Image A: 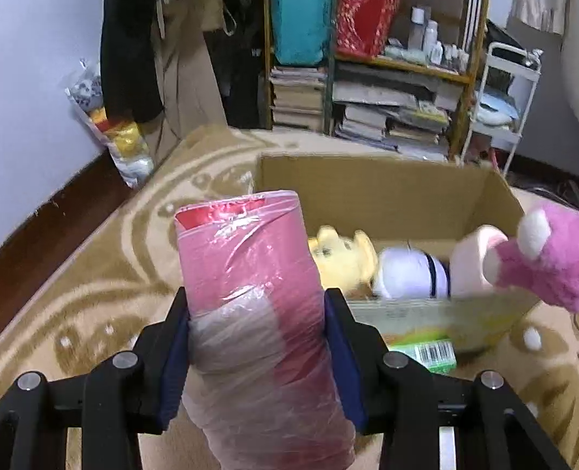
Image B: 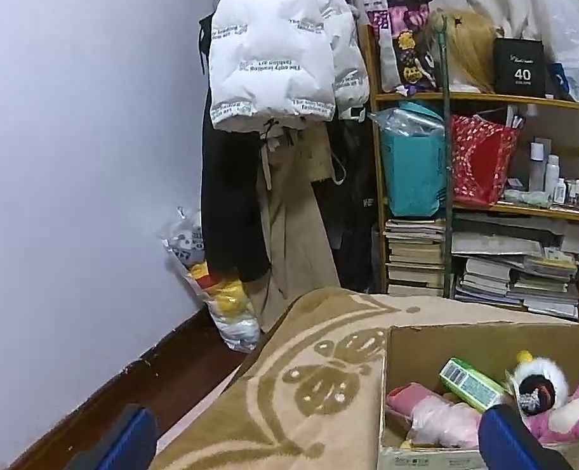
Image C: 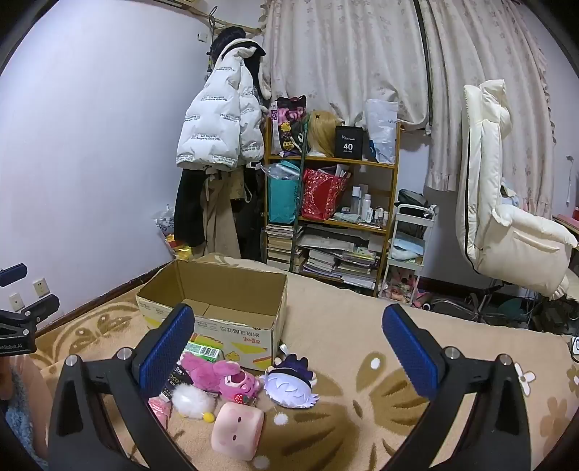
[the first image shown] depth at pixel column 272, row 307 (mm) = 103
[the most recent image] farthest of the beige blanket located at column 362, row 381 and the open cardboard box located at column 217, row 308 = open cardboard box
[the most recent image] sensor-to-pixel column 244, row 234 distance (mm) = 1339
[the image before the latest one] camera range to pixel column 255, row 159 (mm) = 1084
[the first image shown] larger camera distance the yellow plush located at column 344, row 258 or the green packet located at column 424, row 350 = yellow plush
